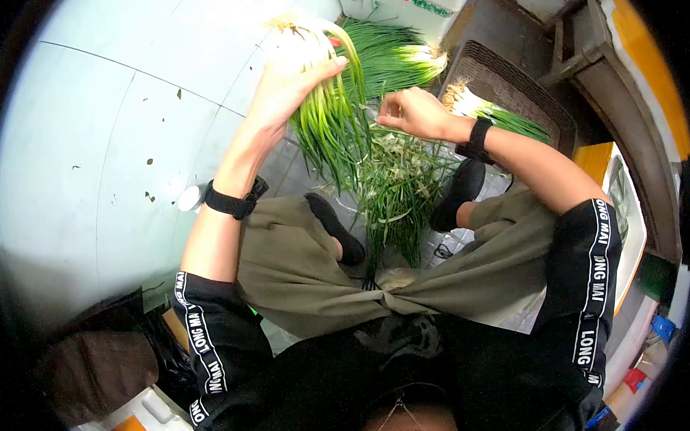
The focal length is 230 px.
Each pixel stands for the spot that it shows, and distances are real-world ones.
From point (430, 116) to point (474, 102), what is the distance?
1.742 ft

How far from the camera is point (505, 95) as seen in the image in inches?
25.18

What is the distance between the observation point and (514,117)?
631 mm

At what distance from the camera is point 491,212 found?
385 millimetres

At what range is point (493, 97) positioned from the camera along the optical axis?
0.645 meters

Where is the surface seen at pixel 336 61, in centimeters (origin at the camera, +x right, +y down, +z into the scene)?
(-0.9, -17.1, 21.7)

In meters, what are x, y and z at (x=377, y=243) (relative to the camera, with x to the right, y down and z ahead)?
(0.109, 0.096, 0.774)

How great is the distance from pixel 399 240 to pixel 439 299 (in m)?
0.408

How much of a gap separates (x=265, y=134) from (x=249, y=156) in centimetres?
2.9

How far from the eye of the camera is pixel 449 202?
28.65 inches

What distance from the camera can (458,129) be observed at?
0.274 m

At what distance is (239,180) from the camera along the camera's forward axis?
0.234m

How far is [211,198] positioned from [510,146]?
0.368 metres

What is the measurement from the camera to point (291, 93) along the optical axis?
0.689 ft

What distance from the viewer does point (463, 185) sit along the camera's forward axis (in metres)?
0.709

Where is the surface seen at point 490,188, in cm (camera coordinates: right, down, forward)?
(53.3, -9.8, 72.3)
